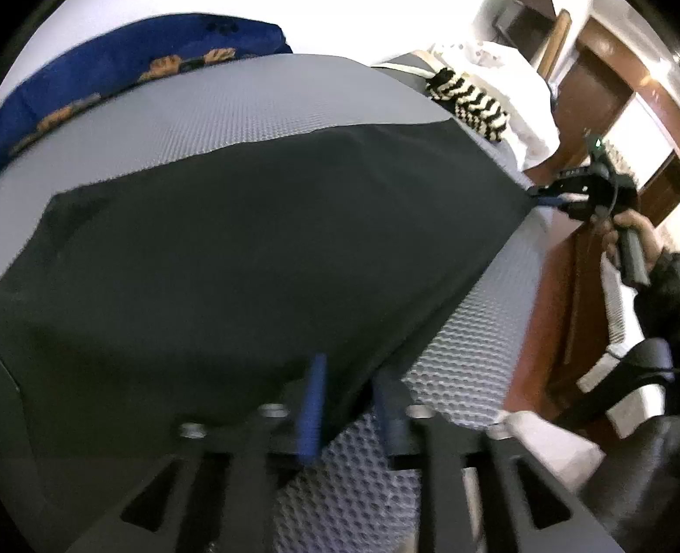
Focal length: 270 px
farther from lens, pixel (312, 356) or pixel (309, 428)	pixel (312, 356)
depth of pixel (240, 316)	13 centimetres
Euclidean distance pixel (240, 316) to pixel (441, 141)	33 centimetres
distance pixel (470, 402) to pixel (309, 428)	11 centimetres
